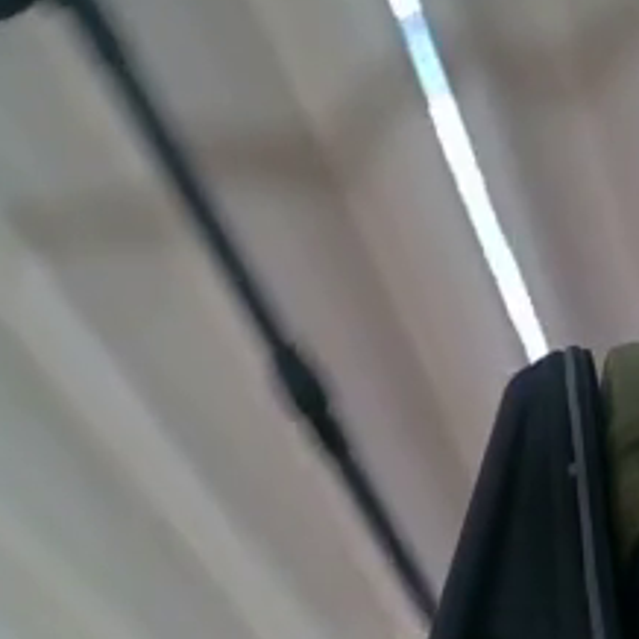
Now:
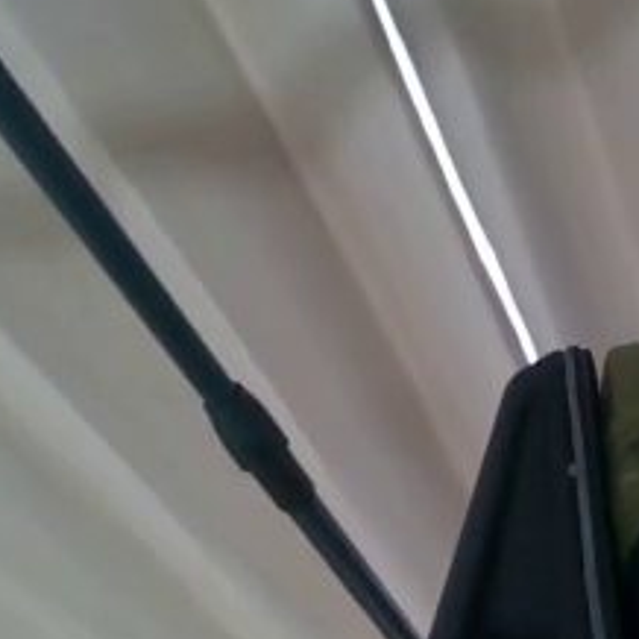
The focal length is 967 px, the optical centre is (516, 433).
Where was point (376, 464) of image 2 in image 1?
[397, 458]
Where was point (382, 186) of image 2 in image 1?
[415, 201]
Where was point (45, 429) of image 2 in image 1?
[103, 414]
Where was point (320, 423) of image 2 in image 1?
[349, 417]
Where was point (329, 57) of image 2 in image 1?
[375, 88]
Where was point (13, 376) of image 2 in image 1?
[79, 364]
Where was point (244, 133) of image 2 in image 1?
[300, 151]
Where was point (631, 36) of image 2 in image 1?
[633, 78]
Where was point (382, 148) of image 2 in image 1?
[416, 168]
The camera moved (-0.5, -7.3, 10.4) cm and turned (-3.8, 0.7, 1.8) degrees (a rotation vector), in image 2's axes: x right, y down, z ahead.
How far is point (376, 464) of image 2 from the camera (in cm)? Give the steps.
Match in image 1: (397, 458)
Lens distortion: small
With the camera's turn undone = (397, 458) rotated by (3.8, -0.7, -1.8) degrees = (385, 398)
Shift in y = 398 − 464 = -66 px
Pixels from centre = 398 − 433 = -35 px
Depth = (focal length × move down − pixels from centre × move ahead) ÷ shift = (967 × (-7.3) − (-35) × 10.4) ÷ (-66) = (-7059.1 − (-364)) ÷ (-66) = -6695.1 ÷ (-66) = 101.4 cm
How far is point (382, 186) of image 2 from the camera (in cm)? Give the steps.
Match in image 1: (415, 201)
Lens distortion: small
With the camera's turn undone = (415, 201) rotated by (3.8, -0.7, -1.8) degrees = (393, 135)
Shift in y = 135 − 186 = -51 px
Pixels from centre = 135 − 433 = -298 px
Depth = (focal length × move down − pixels from centre × move ahead) ÷ shift = (967 × (-7.3) − (-298) × 10.4) ÷ (-51) = (-7059.1 − (-3099.2)) ÷ (-51) = -3959.9 ÷ (-51) = 77.6 cm
